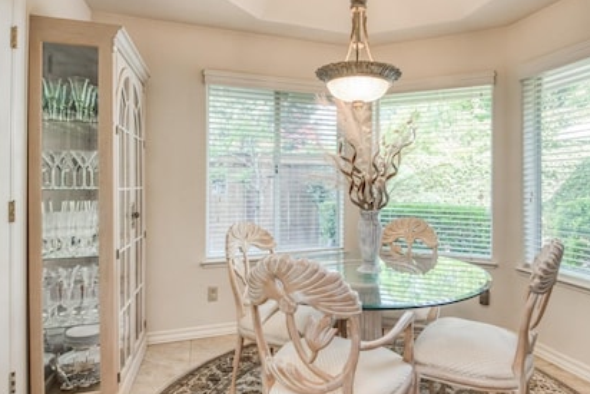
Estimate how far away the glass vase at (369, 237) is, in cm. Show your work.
Edge pixels: (369, 210), (371, 273)
Physical size ≈ 37.2 cm
Size in the image = sqrt((371 - 369)^2 + (273 - 210)^2) = 63 px
Focal length ≈ 400 px
Distance from the camera = focal length * physical size / size in the image = 400 * 37.2 / 63 = 236.2 cm
